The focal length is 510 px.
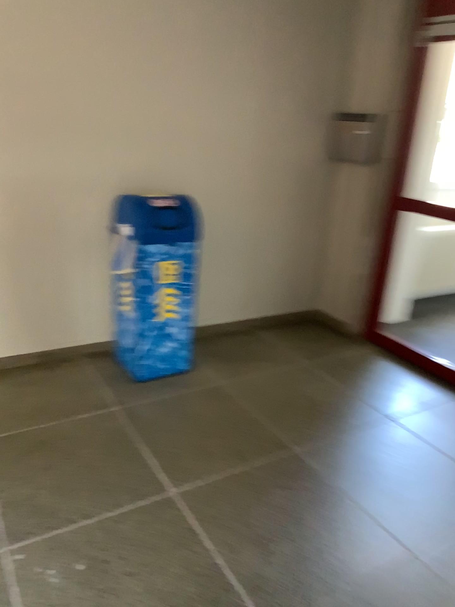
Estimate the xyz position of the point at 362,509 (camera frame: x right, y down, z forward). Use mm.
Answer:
(575, 901, 2150)

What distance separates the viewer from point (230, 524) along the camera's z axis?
2.02 metres

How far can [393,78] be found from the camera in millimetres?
3355

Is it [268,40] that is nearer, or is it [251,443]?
[251,443]

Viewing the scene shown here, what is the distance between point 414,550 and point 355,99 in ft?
9.41

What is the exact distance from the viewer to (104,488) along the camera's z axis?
85.5 inches

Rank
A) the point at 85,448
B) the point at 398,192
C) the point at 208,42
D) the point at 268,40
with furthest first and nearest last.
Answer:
1. the point at 398,192
2. the point at 268,40
3. the point at 208,42
4. the point at 85,448

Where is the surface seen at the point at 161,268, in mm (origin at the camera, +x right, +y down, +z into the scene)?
(-365, -161, 2834)

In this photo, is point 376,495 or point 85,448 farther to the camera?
point 85,448

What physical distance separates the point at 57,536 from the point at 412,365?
2560mm

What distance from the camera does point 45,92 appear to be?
8.90 feet

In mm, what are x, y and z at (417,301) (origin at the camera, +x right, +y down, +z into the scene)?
(1399, 31, 3732)

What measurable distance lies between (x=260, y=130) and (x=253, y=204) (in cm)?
49

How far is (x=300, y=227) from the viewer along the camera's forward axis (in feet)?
12.5

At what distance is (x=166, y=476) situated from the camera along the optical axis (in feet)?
7.38

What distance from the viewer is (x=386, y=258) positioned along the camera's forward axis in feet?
12.5

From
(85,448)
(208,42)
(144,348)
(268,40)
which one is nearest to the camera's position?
(85,448)

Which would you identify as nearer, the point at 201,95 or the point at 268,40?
the point at 201,95

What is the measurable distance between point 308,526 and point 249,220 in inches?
83.6

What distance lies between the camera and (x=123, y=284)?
2904mm

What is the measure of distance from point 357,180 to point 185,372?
1.89 m

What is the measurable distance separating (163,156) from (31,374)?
154cm

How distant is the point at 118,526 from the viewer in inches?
77.6
